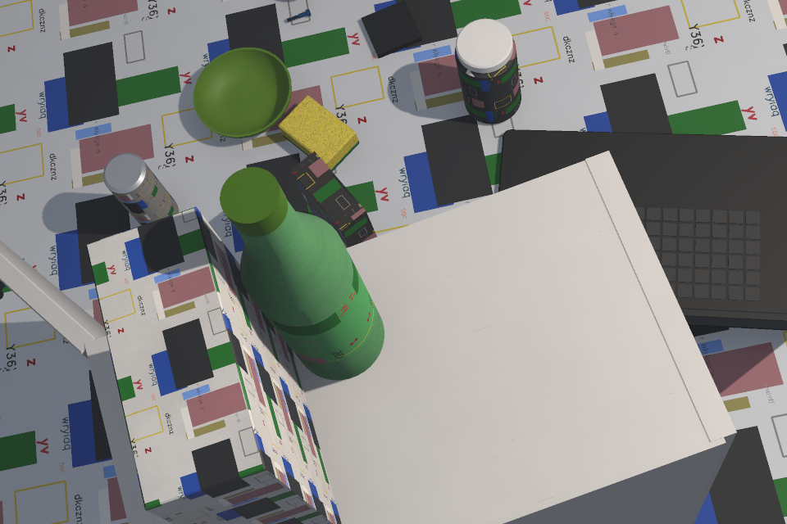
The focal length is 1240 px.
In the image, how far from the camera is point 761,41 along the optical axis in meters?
1.550

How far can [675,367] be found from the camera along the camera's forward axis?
776 millimetres

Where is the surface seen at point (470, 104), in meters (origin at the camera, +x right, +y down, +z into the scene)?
(0.095, -0.194, 1.531)

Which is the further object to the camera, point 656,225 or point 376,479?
point 656,225

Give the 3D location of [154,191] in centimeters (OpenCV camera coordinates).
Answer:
(-28.8, -8.5, 149.7)

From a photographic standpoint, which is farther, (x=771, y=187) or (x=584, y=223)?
(x=771, y=187)

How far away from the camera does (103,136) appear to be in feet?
5.395

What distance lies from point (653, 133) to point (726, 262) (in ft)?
0.610

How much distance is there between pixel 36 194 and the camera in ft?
5.342

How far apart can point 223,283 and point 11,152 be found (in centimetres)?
110.9

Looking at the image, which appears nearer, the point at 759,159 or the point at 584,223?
the point at 584,223

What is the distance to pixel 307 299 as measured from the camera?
0.672 meters

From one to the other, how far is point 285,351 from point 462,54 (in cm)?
73.7

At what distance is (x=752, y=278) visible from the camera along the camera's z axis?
143.1cm

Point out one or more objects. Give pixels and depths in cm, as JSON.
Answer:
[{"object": "box", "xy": [332, 201], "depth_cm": 136.2}, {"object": "bowl", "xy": [243, 92], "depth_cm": 163.1}]

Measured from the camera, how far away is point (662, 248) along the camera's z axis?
1.460m

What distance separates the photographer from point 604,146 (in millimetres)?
1518

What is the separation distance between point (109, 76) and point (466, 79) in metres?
0.515
